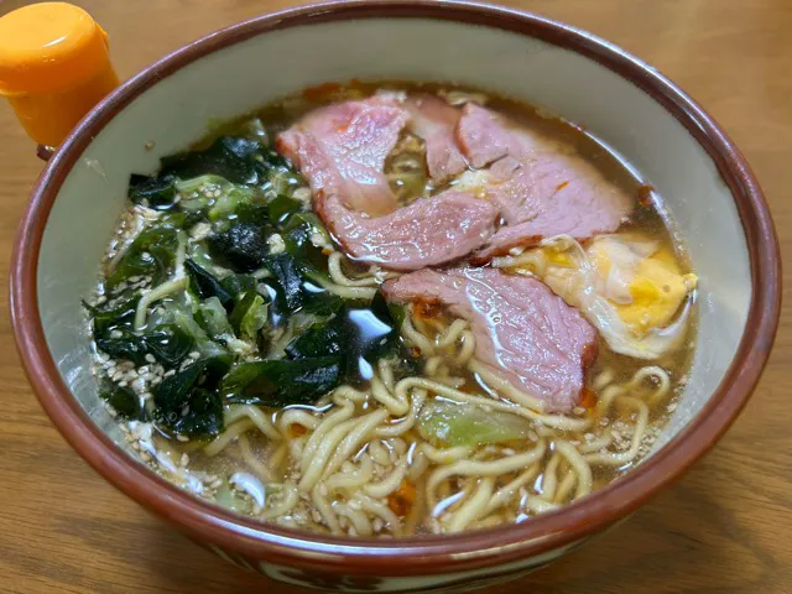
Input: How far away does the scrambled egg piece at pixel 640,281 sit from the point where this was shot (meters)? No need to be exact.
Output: 0.28m
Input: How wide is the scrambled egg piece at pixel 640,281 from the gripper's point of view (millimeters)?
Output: 29mm
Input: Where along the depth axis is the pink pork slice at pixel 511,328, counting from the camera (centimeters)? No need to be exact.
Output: 28cm
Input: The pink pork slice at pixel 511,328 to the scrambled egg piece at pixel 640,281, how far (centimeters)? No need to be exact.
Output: 4cm
